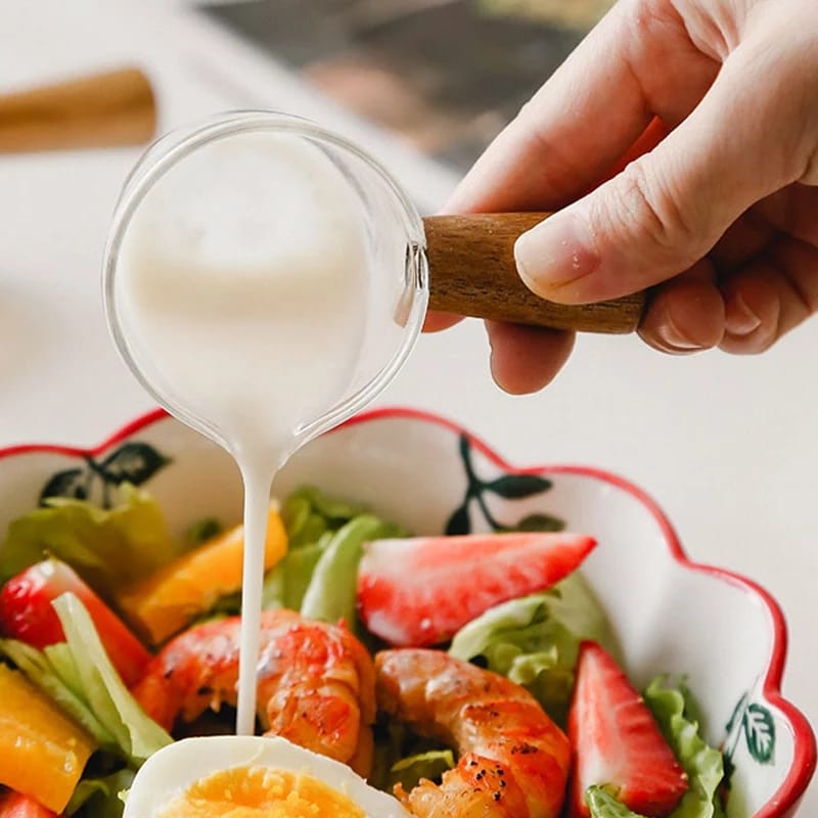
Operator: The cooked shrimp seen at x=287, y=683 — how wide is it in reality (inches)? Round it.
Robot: 1
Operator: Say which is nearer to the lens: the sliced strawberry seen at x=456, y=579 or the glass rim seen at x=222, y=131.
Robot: glass rim
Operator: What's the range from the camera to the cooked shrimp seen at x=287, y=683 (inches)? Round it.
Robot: 16
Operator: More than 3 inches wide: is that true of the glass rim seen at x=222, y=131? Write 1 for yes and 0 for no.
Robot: 0
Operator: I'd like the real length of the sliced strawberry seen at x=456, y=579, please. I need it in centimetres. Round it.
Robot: 5
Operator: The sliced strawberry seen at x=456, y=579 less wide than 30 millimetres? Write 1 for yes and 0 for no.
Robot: 1
